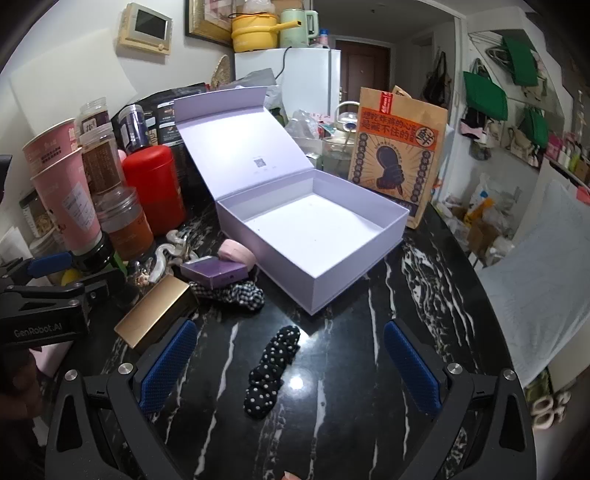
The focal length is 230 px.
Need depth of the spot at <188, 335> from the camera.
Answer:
Approximately 9.9 centimeters.
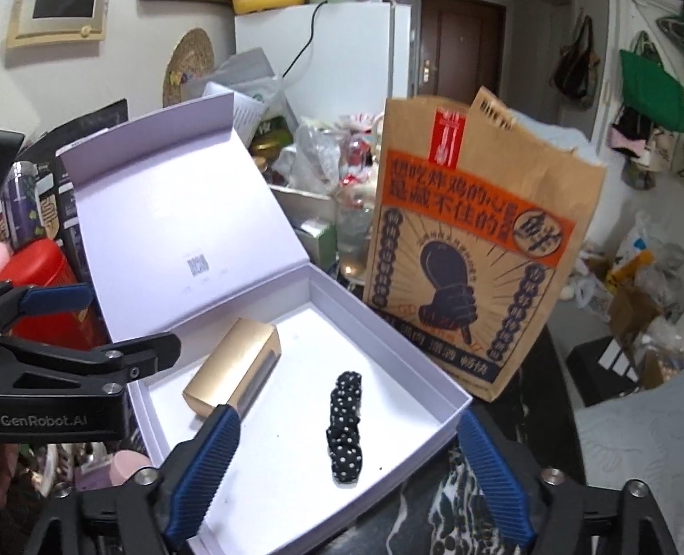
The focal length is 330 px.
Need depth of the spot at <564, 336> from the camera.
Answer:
Approximately 127.2 centimeters.
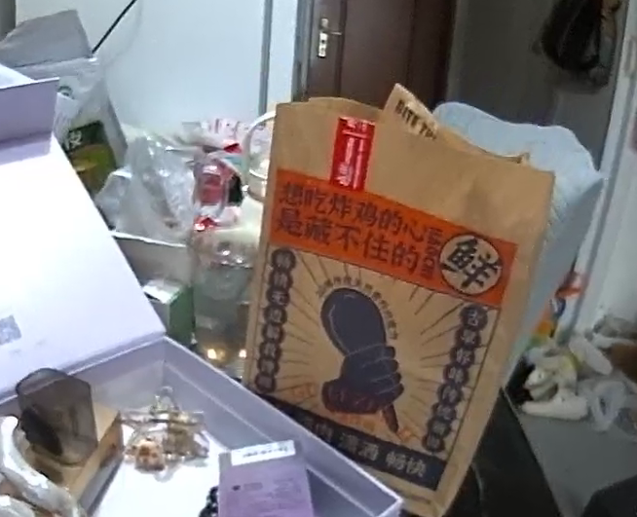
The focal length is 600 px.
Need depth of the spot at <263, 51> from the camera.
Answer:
Approximately 102.6 centimeters.
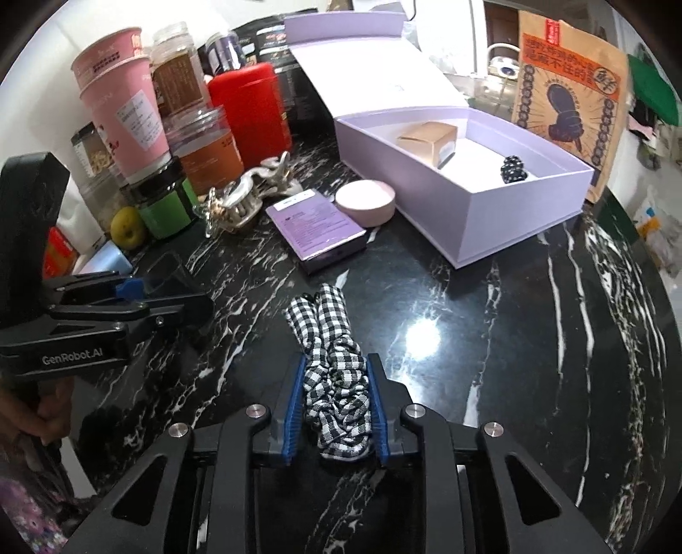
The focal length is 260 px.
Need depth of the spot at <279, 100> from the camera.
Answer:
Approximately 28.4 centimeters.
